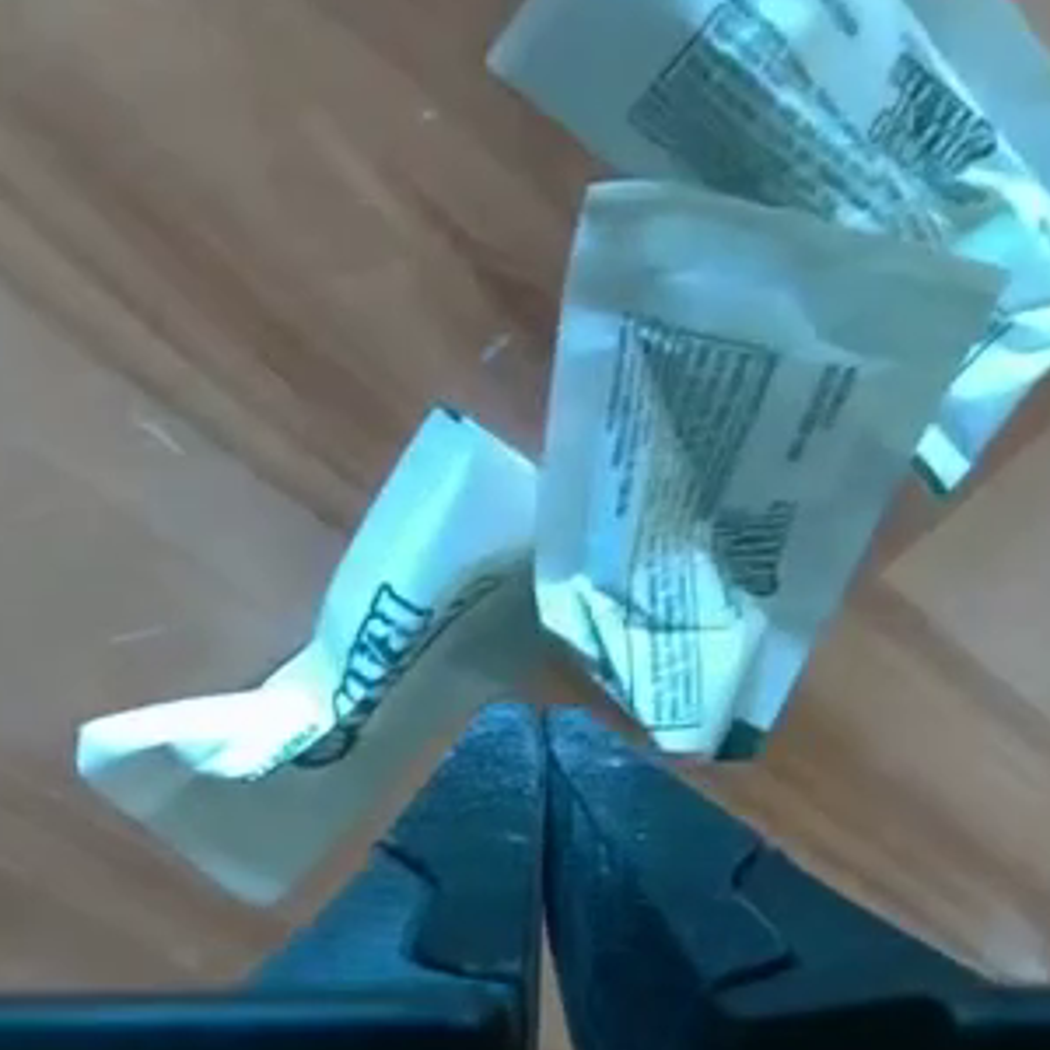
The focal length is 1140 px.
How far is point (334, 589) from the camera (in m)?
0.11
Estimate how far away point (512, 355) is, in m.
0.11
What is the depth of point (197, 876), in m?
0.14
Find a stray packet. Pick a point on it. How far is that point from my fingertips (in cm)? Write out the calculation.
Where the fingertips would meet: pixel (552, 752), depth ≈ 10.9 cm
Stray packet: pixel (768, 327), depth ≈ 9.4 cm
Forward = object depth − fingertip depth = 9.4 − 10.9 = -1.5 cm
Right of the fingertips ≈ 1.6 cm
Down from the fingertips ≈ -3.7 cm
Total distance = √(forward² + right² + down²) = √((-1.5)² + 1.6² + (-3.7)²) = 4.3 cm
